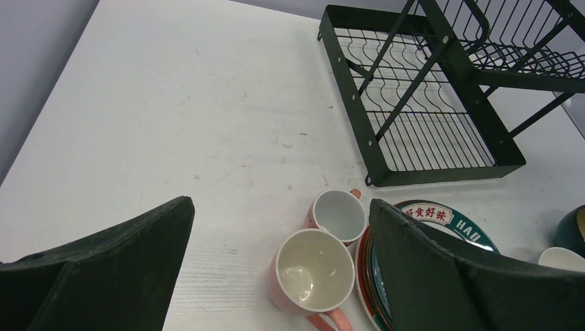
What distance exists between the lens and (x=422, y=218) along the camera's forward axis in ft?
1.406

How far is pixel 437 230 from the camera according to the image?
9.9cm

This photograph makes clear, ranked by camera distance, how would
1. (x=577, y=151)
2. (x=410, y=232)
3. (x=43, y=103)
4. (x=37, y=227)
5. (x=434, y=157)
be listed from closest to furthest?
(x=410, y=232) → (x=37, y=227) → (x=43, y=103) → (x=434, y=157) → (x=577, y=151)

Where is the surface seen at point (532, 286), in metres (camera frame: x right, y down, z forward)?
(0.039, 0.019, 0.048)

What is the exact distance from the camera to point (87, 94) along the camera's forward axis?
0.455 meters

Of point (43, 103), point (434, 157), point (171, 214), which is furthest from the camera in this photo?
point (434, 157)

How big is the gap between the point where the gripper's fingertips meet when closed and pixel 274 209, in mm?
284

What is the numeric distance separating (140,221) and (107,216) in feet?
1.062

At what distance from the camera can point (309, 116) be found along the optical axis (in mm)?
540

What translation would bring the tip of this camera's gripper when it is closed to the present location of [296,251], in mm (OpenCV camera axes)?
(12, 79, 198)

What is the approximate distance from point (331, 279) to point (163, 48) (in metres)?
0.489

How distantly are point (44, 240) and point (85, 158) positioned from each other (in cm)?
11.5

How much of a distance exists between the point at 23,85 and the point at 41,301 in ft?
1.656

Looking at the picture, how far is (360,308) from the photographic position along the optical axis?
0.384 metres

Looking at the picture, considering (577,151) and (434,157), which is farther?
(577,151)

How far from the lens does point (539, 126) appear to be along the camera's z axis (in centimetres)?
69.6

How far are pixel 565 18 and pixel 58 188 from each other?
0.731m

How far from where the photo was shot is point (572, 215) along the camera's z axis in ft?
1.567

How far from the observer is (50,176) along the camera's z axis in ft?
1.247

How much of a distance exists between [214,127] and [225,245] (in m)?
0.194

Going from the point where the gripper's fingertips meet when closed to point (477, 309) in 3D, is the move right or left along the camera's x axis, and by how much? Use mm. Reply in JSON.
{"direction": "right", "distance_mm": 44}

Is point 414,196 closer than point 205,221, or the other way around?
point 205,221

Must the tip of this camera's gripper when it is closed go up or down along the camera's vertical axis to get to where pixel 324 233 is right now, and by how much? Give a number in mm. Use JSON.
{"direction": "down", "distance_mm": 51}

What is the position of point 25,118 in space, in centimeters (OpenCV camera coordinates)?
(-37.6, -7.2, 41.7)

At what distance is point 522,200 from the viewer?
558 mm

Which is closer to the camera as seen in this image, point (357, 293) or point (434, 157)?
point (357, 293)

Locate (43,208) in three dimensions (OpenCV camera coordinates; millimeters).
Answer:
(-302, 48, 360)
